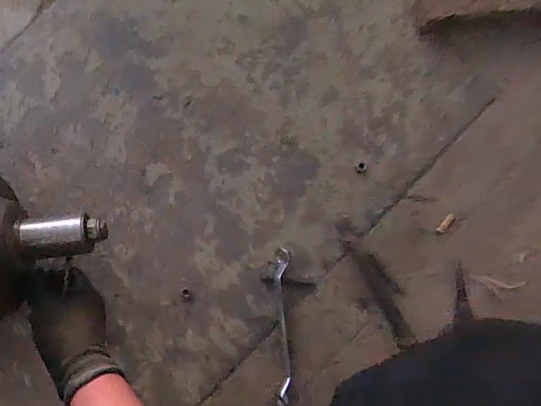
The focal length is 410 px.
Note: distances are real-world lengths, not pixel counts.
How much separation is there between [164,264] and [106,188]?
0.519 ft

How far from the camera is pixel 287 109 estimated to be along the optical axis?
740 millimetres

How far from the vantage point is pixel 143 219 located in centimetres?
66.5

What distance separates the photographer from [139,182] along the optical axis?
0.675 m

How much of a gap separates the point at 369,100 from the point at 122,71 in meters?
0.419

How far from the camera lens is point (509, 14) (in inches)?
31.02

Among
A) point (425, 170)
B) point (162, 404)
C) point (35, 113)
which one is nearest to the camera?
point (162, 404)

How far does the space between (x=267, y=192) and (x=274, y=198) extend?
0.054ft

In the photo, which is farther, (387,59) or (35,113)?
(387,59)

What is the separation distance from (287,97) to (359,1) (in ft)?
0.674

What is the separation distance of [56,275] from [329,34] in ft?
1.986

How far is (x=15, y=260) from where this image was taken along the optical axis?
1.306 feet

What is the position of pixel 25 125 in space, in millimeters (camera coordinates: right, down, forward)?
(-409, -130, 659)

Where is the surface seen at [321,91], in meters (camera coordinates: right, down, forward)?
(0.078, -0.180, 0.751)

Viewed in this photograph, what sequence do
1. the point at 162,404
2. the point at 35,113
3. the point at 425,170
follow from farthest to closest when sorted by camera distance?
the point at 425,170, the point at 35,113, the point at 162,404

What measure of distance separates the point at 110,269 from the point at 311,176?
0.369 meters

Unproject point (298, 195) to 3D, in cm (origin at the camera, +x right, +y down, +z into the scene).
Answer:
(4.2, -0.9, 71.2)

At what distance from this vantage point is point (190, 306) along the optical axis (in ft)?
2.121

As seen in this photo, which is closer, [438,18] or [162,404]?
[162,404]

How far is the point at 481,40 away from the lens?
800 mm

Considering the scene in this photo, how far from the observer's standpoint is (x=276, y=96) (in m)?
0.742

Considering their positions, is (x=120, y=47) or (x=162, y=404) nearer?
(x=162, y=404)

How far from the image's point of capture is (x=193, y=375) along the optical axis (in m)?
0.619
